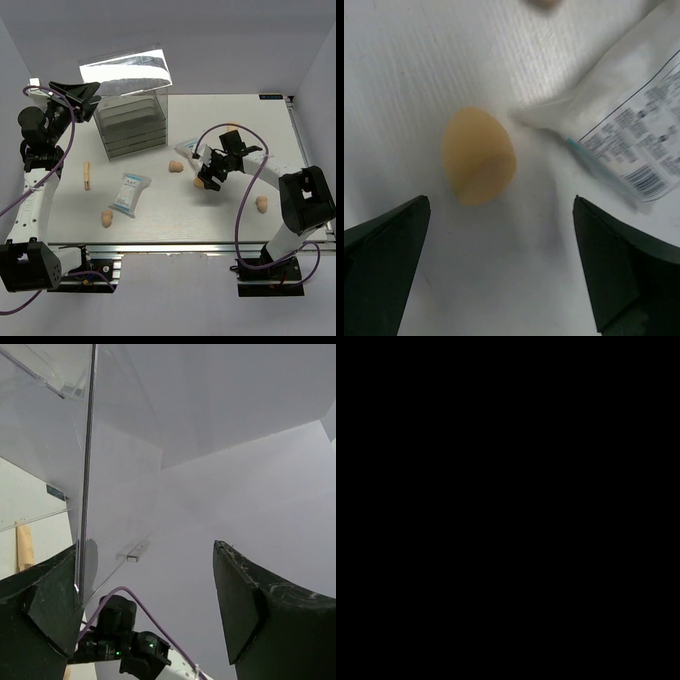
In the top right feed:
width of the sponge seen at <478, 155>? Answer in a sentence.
The sponge seen at <478, 155> has a width of 0.045 m.
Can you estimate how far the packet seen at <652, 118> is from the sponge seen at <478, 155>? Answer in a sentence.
The distance of the sponge seen at <478, 155> from the packet seen at <652, 118> is about 0.099 m.
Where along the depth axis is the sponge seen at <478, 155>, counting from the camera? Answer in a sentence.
The sponge seen at <478, 155> is at a depth of 0.173 m.
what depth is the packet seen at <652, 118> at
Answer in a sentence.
The distance from the camera to the packet seen at <652, 118> is 0.123 m.
